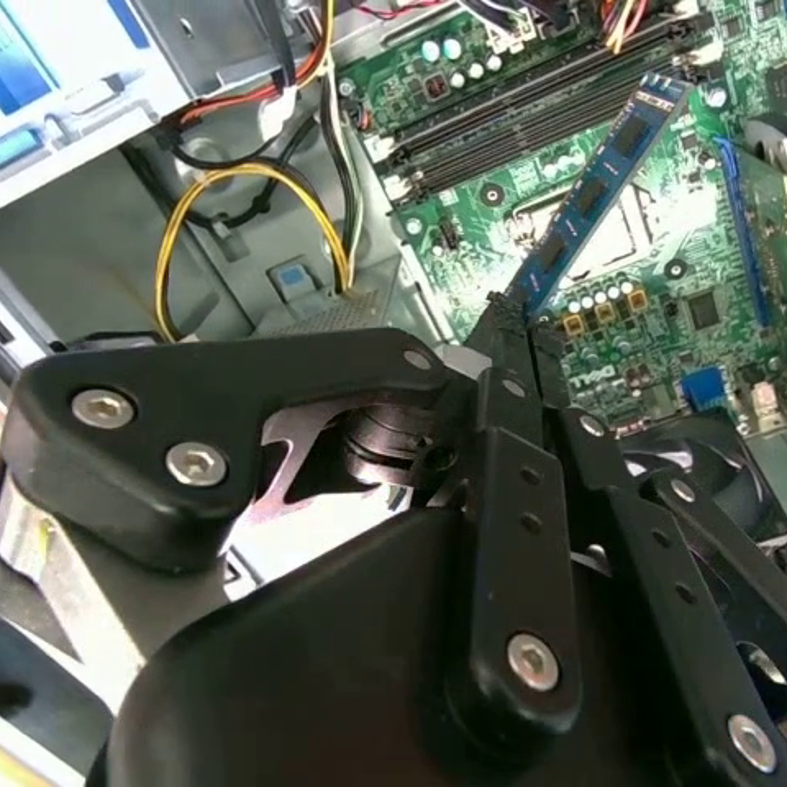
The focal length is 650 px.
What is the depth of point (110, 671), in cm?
6.8
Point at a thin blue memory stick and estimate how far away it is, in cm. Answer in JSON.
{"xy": [659, 97], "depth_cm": 16.0}
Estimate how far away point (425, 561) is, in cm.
7.9
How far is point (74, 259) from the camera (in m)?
0.256
